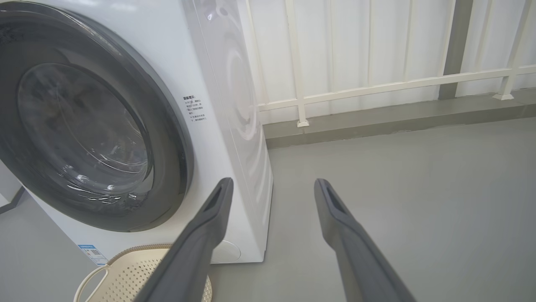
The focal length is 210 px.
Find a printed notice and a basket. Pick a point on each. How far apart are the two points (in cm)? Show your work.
Printed notice: pixel (194, 105), depth ≈ 37.9 cm
Basket: pixel (129, 269), depth ≈ 59.5 cm
Difference in the image plane ≈ 49.7 cm
Depth difference = 59.5 - 37.9 = 21.6 cm
Distance = √(difference in the image plane² + depth difference²) = √(49.7² + 21.6²) = 54.2 cm
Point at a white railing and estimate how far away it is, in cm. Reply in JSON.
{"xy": [386, 88], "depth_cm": 123.9}
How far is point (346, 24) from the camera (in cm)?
113.6
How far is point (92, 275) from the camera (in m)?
0.516
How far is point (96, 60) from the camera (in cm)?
33.0
